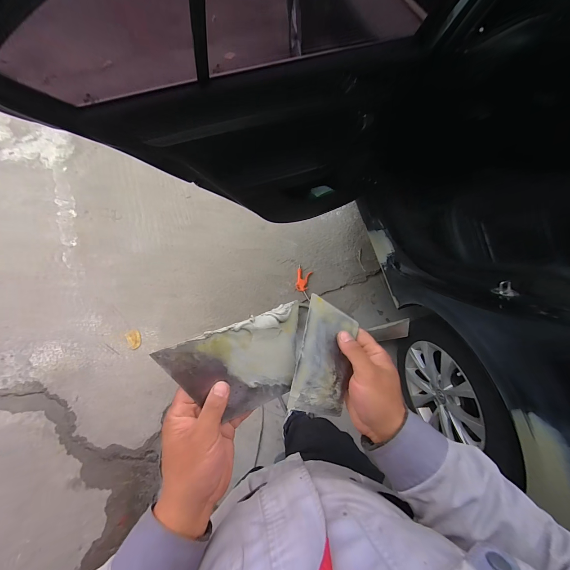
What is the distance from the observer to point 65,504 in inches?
46.32

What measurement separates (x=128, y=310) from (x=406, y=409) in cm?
155.2

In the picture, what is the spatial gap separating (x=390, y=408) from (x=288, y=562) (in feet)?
0.54

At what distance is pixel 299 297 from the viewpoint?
5.112 ft

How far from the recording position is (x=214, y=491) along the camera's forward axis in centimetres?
28.1

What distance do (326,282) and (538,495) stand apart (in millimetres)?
1131

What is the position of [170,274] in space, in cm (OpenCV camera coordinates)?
(-66.1, -5.8, 157.6)

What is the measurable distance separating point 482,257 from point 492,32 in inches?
33.33

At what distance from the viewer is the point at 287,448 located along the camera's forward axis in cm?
99.3

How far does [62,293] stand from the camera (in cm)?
152.5

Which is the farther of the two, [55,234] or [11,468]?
[55,234]

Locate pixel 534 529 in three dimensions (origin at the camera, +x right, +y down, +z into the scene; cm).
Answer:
(23.9, 23.5, 26.2)

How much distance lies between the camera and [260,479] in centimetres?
41.3

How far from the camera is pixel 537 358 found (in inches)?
23.94

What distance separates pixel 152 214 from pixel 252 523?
183.3 cm

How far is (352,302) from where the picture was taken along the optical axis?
154.9 centimetres

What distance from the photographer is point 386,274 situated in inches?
51.19

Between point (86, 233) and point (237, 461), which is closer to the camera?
point (237, 461)

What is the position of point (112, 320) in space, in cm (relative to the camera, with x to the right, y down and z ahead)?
(-93.4, 19.1, 147.6)

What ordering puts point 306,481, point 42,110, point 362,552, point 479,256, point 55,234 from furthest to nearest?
point 55,234 > point 479,256 > point 42,110 > point 306,481 > point 362,552

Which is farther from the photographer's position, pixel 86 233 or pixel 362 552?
pixel 86 233

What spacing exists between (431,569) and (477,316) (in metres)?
0.67

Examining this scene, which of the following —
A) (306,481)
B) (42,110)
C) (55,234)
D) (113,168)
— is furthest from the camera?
(113,168)
